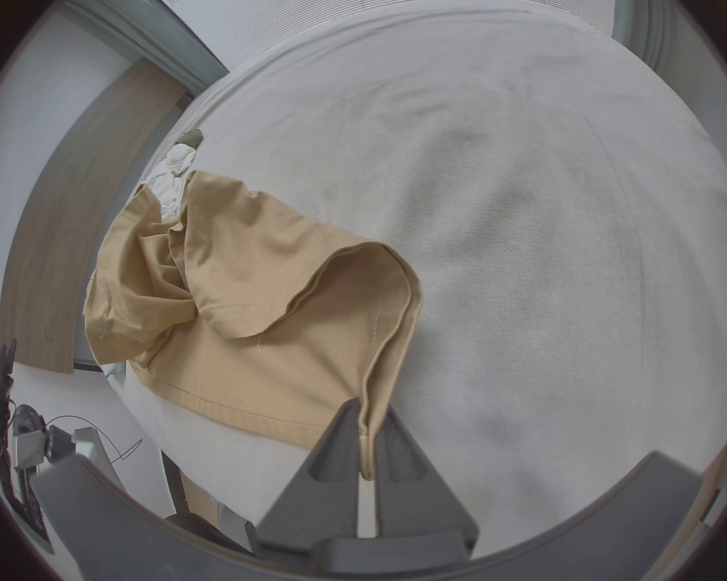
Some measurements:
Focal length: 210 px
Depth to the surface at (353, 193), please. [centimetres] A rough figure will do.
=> roughly 15 centimetres
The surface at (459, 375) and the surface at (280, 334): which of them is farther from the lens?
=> the surface at (280, 334)
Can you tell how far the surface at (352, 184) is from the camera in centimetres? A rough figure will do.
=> roughly 15 centimetres
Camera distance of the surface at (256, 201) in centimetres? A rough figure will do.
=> roughly 14 centimetres
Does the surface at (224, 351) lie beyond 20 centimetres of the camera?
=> no
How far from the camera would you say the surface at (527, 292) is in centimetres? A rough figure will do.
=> roughly 9 centimetres
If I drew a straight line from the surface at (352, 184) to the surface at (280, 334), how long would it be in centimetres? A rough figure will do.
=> roughly 12 centimetres
